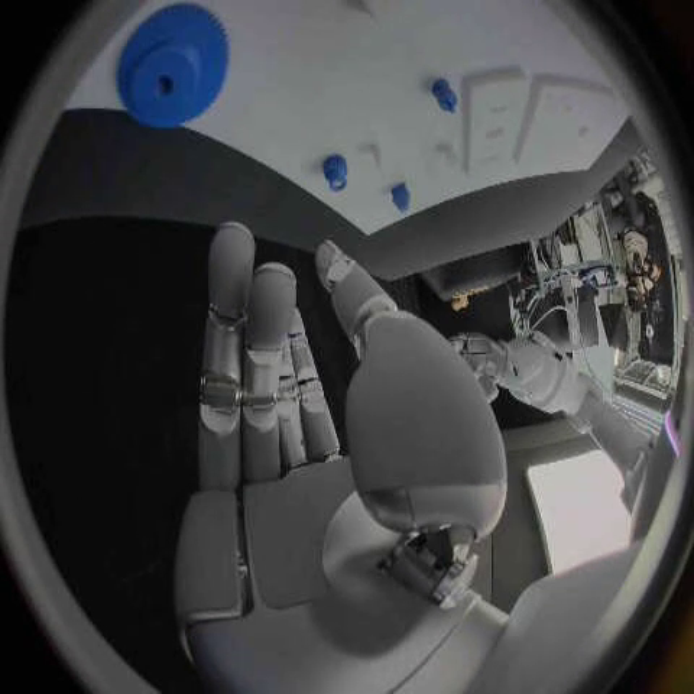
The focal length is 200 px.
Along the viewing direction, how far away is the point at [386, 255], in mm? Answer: 441 millimeters from the camera.
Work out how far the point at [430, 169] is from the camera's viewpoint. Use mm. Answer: Estimated at 167 millimeters.
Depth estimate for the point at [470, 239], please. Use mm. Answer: Looks like 397 millimeters.
